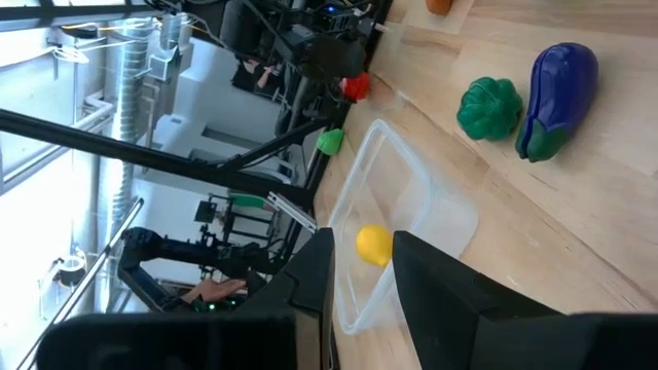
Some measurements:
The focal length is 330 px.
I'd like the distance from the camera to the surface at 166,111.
Around 466.7 centimeters.
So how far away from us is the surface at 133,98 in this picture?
Around 397.4 centimeters.
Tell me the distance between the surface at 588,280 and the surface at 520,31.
Around 21.5 centimeters.
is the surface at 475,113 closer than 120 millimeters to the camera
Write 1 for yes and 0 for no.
0
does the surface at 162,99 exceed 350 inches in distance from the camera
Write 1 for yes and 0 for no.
0
